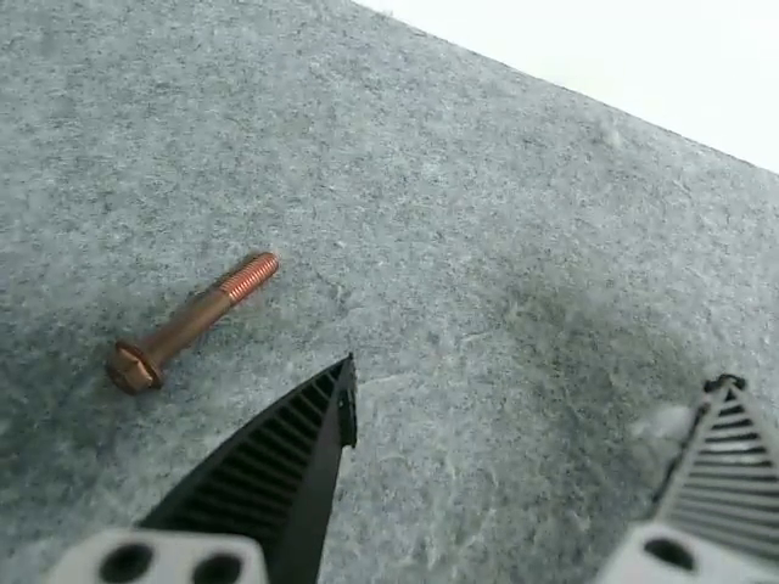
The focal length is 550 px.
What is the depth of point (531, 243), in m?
0.288
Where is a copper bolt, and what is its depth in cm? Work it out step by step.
Pixel: (188, 321)
Endpoints: (113, 380), (272, 275)
Span in pixels = √((272 - 113)² + (380 - 275)²) = 191 px
Physical span ≈ 6.9 cm
Depth = focal length × physical span / span in pixels = 550 × 6.9 / 191 = 19.9 cm
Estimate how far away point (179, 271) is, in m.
0.213
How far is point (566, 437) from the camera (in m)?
0.236
